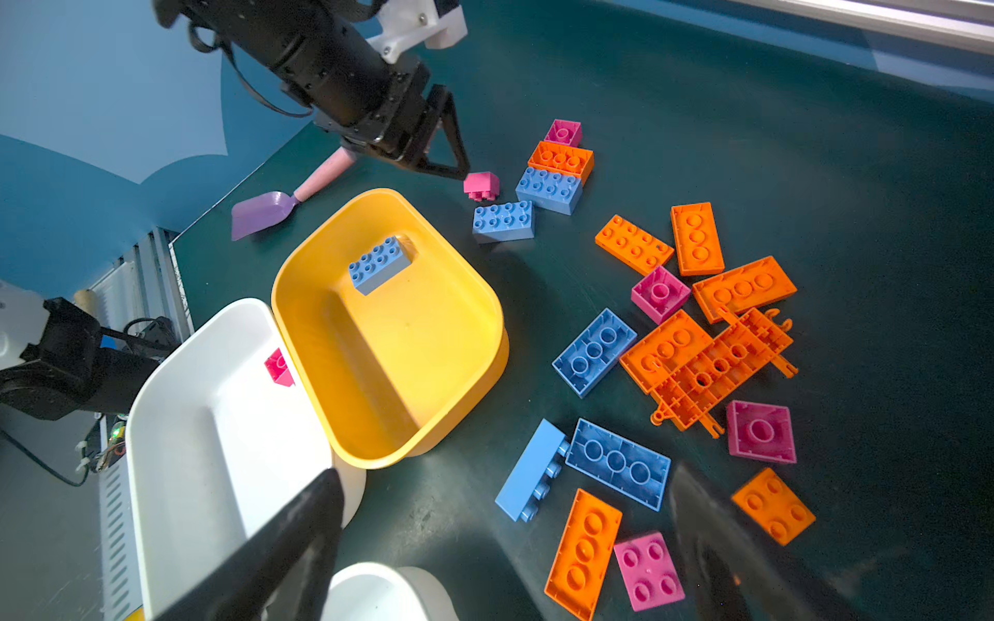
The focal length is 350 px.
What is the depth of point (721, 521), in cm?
7.4
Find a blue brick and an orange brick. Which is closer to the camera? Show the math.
Blue brick: pixel (591, 354), depth ~ 28.7 cm
Orange brick: pixel (578, 572), depth ~ 23.1 cm
Depths: 23.1 < 28.7
Answer: orange brick
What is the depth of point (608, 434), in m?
0.251
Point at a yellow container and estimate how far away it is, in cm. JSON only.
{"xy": [398, 354], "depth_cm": 35.0}
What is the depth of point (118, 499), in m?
0.373
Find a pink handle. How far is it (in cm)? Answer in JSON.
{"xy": [333, 166], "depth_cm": 49.4}
